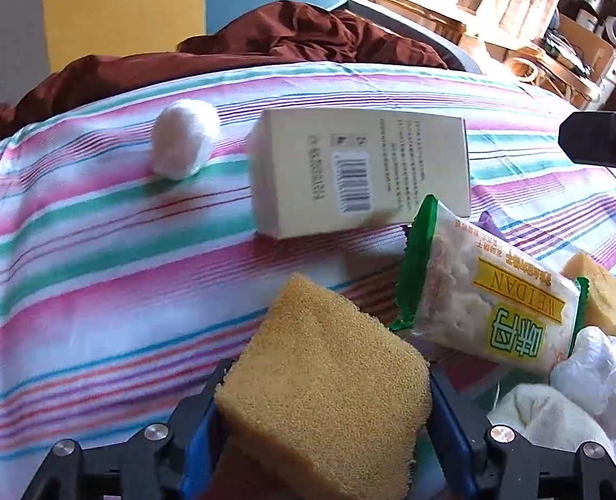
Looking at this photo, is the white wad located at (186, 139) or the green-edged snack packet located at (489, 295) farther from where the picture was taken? the white wad
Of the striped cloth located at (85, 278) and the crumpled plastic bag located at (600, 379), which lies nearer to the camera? the crumpled plastic bag
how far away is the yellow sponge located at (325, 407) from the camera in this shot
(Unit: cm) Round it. 8 centimetres
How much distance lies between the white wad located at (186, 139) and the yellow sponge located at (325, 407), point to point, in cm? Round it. 16 centimetres
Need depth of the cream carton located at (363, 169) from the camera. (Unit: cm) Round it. 13 centimetres
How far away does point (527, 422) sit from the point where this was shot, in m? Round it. 0.08 metres
